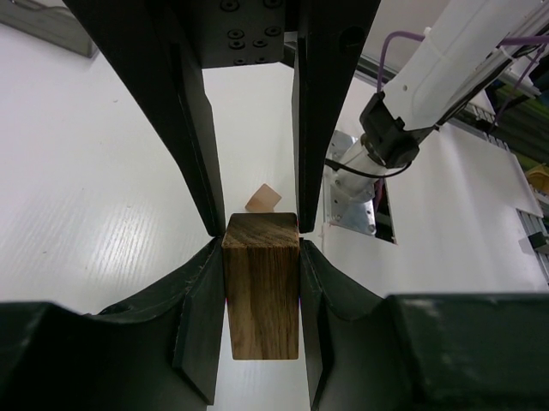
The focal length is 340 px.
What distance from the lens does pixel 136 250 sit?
0.355 meters

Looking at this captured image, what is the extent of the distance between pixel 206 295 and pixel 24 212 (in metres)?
0.322

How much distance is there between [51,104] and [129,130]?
0.300 ft

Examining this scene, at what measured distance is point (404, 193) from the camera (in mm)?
599

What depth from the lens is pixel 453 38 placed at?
0.321 m

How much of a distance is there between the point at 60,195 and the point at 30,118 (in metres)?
0.108

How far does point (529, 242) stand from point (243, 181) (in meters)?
0.639

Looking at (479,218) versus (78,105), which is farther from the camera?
(479,218)

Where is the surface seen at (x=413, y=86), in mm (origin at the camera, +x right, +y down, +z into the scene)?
(153, -134, 375)

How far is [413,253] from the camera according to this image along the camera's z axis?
0.529 meters

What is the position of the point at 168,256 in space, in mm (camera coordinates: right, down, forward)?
(-119, 55, 366)

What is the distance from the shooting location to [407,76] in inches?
14.87

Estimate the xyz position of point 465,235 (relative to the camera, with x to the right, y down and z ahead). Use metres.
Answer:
(0.346, 0.056, 0.615)

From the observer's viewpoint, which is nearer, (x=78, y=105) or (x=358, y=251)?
(x=78, y=105)

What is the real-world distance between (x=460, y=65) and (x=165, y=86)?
33.8 cm

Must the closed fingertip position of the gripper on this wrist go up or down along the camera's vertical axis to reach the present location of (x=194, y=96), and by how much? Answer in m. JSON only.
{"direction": "up", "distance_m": 0.057}

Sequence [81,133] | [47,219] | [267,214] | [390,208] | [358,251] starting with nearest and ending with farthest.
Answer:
[267,214]
[47,219]
[81,133]
[358,251]
[390,208]

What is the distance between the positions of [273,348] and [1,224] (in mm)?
309

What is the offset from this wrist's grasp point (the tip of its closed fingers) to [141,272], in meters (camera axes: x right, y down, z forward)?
(-0.134, 0.051, 0.195)

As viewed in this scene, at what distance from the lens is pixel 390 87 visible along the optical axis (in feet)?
1.321

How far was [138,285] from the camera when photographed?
0.337 meters

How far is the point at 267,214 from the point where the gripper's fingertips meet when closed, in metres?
0.015

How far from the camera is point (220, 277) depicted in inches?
4.86

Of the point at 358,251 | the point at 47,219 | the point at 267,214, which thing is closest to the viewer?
the point at 267,214

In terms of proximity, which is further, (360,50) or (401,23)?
(401,23)

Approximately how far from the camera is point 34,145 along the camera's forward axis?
0.365 m

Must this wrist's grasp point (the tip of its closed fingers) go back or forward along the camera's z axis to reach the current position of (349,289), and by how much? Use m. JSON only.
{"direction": "back", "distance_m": 0.062}
